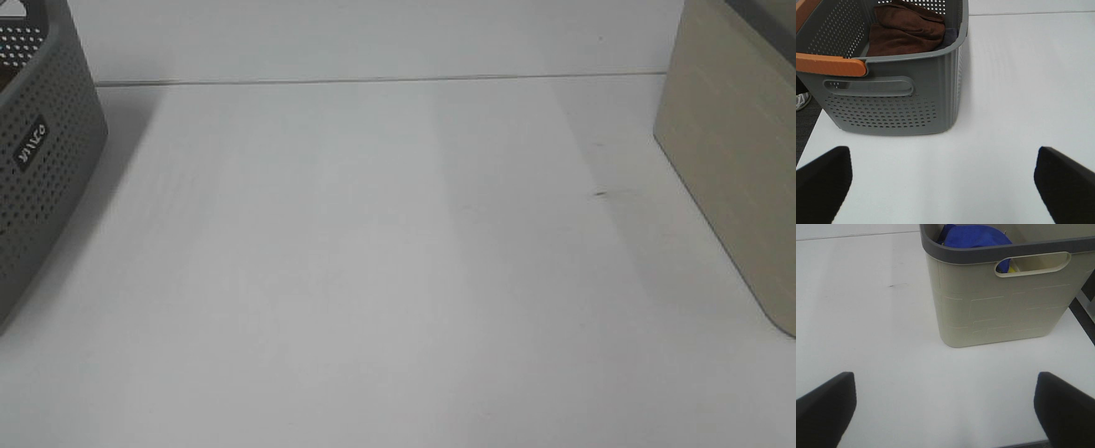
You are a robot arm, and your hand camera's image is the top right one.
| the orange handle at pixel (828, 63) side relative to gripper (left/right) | left |
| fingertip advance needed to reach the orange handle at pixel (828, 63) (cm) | 17 |
